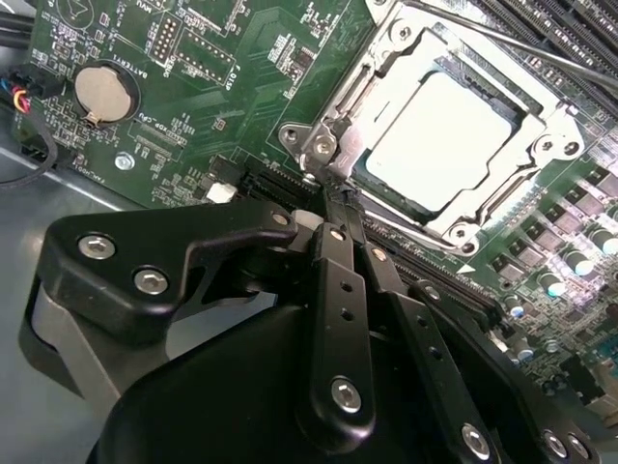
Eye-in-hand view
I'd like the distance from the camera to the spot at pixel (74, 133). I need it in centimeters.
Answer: 15.2
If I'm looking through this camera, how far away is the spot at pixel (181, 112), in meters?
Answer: 0.146
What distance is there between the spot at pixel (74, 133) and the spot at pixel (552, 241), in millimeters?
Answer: 203
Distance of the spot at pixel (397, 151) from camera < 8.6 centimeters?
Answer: no
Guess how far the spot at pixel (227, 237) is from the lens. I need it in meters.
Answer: 0.093
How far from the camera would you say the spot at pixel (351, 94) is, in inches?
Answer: 5.3
